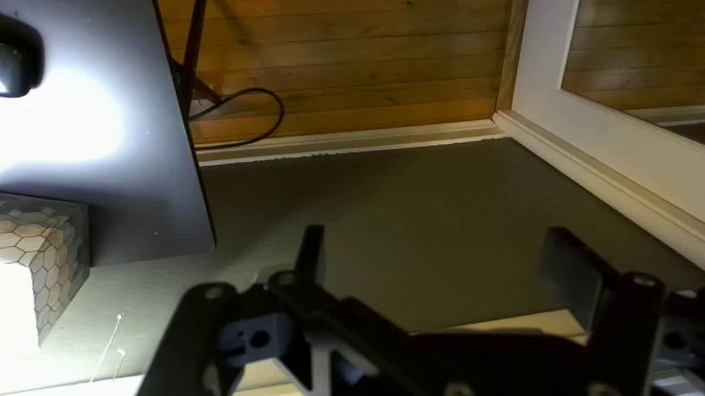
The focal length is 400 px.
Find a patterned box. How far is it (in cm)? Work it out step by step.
Pixel: (55, 264)
Edges: (44, 199), (44, 339)
Span in pixels = 339 - 199 = 140 px
Real span: about 16.0 cm
Distance = focal length * real span / span in pixels = 400 * 16.0 / 140 = 45.7 cm
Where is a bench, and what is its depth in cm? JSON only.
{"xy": [148, 214], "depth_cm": 52.0}
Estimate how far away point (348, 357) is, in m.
0.08
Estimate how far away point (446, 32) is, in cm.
115.5
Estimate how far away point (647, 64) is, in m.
1.24
